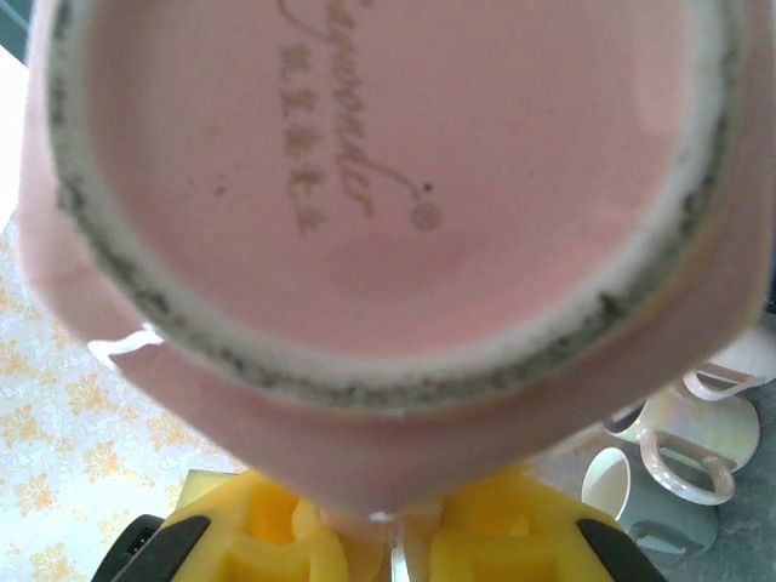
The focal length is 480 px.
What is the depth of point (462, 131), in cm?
5.5
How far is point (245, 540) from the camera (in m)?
0.058
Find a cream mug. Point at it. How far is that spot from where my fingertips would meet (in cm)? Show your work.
Where the fingertips would meet: at (394, 465), depth ~ 9.3 cm
Cream mug: at (712, 437), depth ~ 43.4 cm
Ahead = object depth - fingertip depth = 43.4 - 9.3 = 34.1 cm
Right of the fingertips ~ 29.5 cm
Down from the fingertips ~ 10.3 cm
Straight-line distance = sqrt(ahead**2 + right**2 + down**2) = sqrt(34.1**2 + 29.5**2 + 10.3**2) = 46.3 cm
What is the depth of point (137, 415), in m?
0.652
